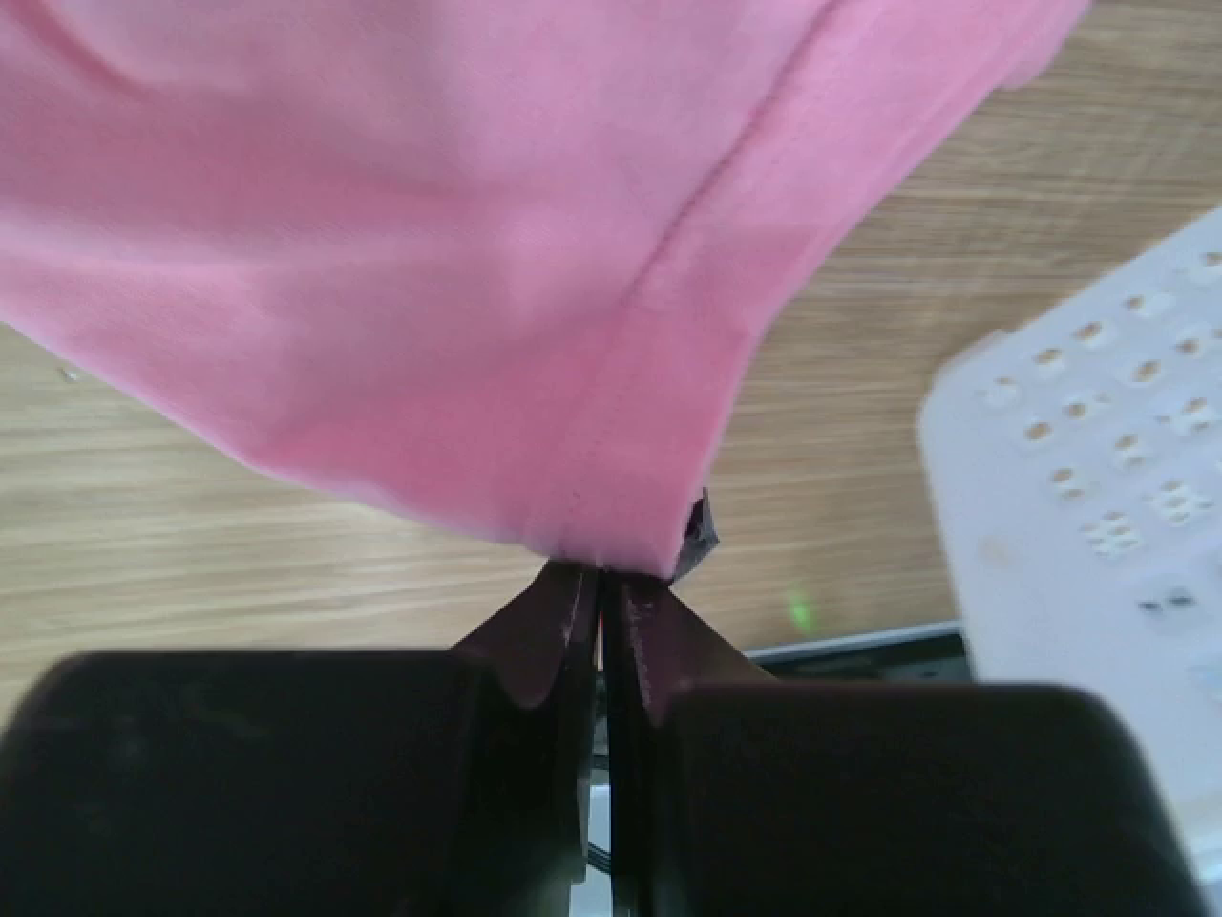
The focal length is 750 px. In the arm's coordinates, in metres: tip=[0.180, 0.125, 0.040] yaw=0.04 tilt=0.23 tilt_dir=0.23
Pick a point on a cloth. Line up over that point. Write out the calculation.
Cloth: at (478, 247)
Spot straight below the gripper: (571, 441)
Gap right in the image: about -0.015 m
Gap up in the image: about 0.055 m
Image right, in the arm's axes = (cos(yaw), sin(yaw)) = (cos(0.04), sin(0.04)) = (0.999, 0.040)
Image up, in the arm's axes = (-sin(yaw), cos(yaw)) = (-0.040, 0.999)
Move = gap right * image right + gap up * image up = -0.015 * (0.999, 0.040) + 0.055 * (-0.040, 0.999) = (-0.017, 0.054) m
New position = tip + move = (0.180, 0.125) + (-0.017, 0.054) = (0.163, 0.179) m
Length of the move = sqrt((-0.017)^2 + 0.054^2) = 0.057 m
Already lined up (within 0.02 m)? 0.057 >= 0.02, so no
